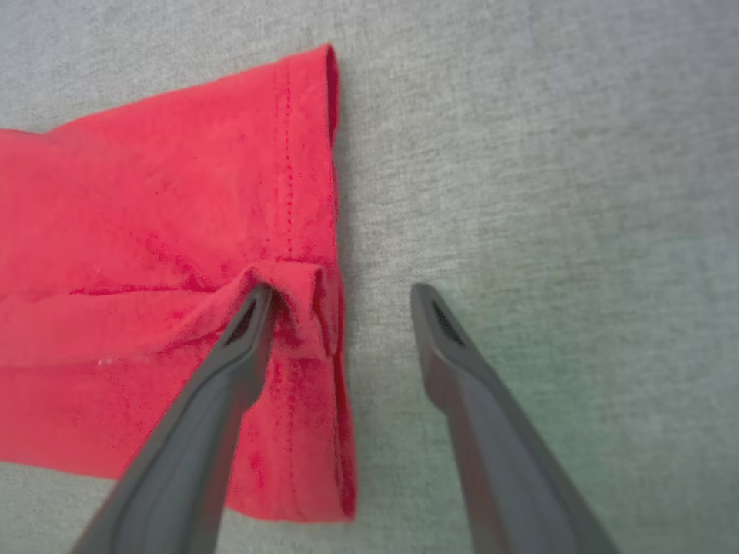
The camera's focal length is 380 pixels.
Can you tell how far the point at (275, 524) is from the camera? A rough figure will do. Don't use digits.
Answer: One hundred nineteen millimetres.
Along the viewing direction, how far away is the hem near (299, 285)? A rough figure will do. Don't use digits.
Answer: One hundred three millimetres.
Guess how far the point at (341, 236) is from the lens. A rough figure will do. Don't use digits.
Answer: One hundred fifteen millimetres.
